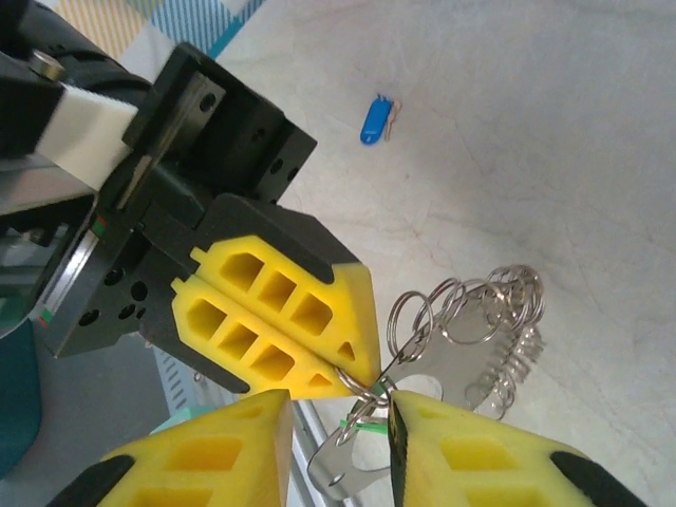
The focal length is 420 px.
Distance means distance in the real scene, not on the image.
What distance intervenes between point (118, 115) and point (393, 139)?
0.28m

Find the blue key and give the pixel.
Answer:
(372, 118)

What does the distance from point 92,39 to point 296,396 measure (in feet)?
2.01

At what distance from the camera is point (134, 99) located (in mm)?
144

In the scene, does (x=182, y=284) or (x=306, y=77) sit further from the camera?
(x=306, y=77)

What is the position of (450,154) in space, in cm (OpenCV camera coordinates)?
(9.5, -8.1, 33.4)

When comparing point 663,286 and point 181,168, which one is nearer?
point 181,168

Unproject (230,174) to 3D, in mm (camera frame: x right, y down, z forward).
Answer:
(-36, -28, 144)

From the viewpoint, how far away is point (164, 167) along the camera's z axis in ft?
0.40

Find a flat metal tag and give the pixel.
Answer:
(354, 459)

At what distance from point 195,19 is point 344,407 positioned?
1.838 feet

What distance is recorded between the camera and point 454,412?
3.03 inches

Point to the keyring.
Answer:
(481, 317)

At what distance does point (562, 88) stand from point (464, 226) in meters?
0.12

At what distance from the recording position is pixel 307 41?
1.567 ft

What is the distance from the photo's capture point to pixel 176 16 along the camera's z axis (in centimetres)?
57.0

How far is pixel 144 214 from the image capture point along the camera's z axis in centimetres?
12.2

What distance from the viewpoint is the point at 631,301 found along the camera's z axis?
241 millimetres

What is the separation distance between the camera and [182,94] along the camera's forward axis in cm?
12.1

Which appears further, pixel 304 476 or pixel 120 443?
pixel 120 443
